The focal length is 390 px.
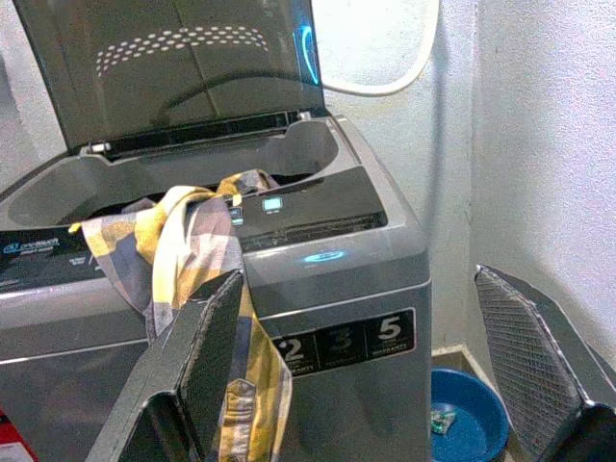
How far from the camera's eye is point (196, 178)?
63.1 cm

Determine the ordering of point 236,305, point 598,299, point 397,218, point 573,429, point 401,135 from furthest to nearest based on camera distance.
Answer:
point 401,135
point 598,299
point 397,218
point 236,305
point 573,429

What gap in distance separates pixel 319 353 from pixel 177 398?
278 millimetres

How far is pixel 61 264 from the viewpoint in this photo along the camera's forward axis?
324mm

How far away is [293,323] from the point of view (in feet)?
1.043

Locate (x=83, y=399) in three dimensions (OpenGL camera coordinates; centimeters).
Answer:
(-19.9, -14.6, -33.3)

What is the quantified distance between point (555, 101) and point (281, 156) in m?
0.422

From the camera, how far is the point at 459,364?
1.020 meters

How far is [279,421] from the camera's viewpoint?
32.1 centimetres

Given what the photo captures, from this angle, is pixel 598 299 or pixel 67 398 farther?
pixel 598 299

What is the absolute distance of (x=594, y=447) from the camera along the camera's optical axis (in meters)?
0.068

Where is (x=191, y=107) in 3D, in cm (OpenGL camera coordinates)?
(-19.4, 19.5, -61.4)

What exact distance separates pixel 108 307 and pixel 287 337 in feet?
0.470

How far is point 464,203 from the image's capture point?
2.972 feet

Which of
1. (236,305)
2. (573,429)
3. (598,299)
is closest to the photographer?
(573,429)

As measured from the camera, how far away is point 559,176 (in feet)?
1.955

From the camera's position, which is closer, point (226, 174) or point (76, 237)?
point (76, 237)

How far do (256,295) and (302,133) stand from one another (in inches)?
14.20

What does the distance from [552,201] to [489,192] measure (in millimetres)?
197

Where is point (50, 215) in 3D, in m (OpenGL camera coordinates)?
(-0.346, 0.020, -0.506)

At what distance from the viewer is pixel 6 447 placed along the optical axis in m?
0.350

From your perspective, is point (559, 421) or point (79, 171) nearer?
point (559, 421)

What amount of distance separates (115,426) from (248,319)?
0.226 metres
